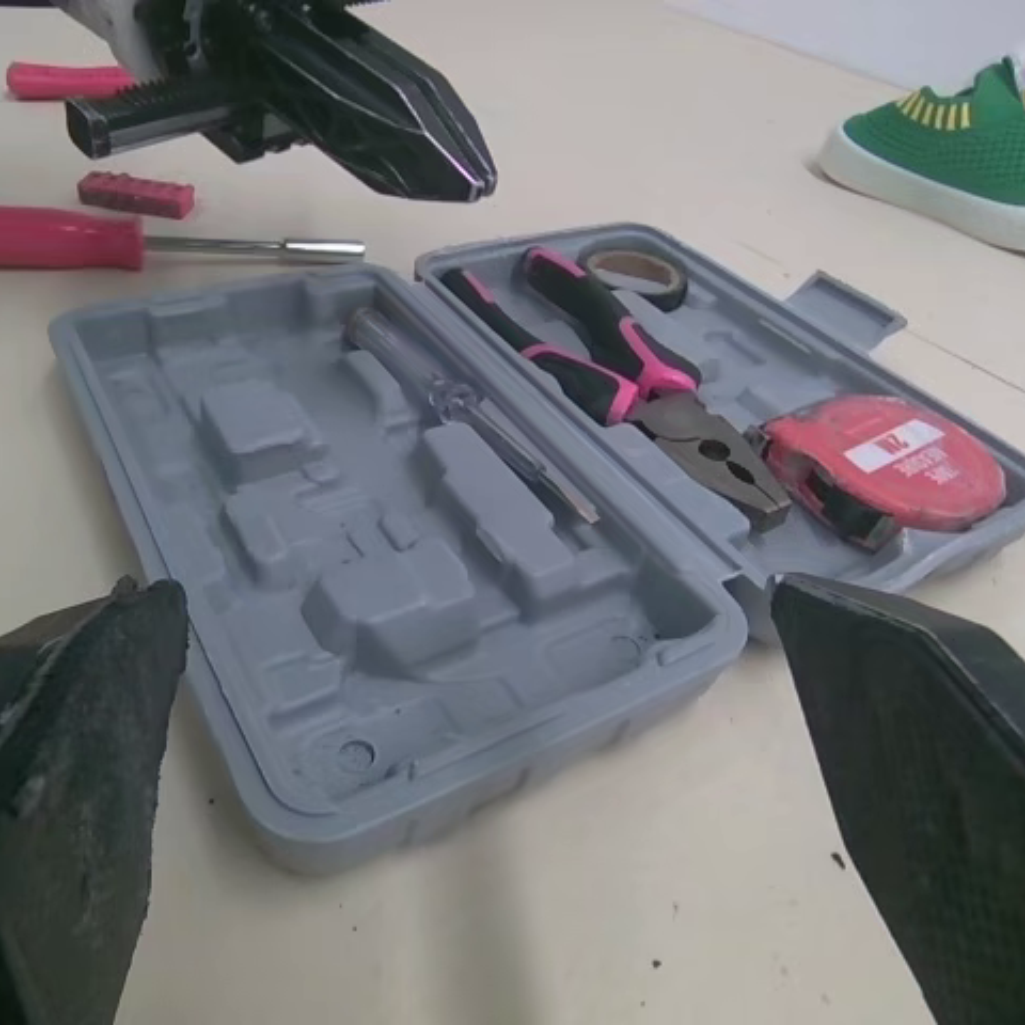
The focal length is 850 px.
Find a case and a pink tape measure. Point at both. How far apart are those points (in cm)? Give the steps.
Case: at (421, 639), depth ~ 19.1 cm
Pink tape measure: at (874, 464), depth ~ 23.8 cm
Difference across the image ~ 13.5 cm
Depth difference = 23.8 - 19.1 = 4.7 cm
Total distance = sqrt(difference across the image**2 + depth difference**2) = sqrt(13.5**2 + 4.7**2) = 14.3 cm
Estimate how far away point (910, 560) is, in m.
0.219
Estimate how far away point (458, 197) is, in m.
0.209
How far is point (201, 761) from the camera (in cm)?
17.8
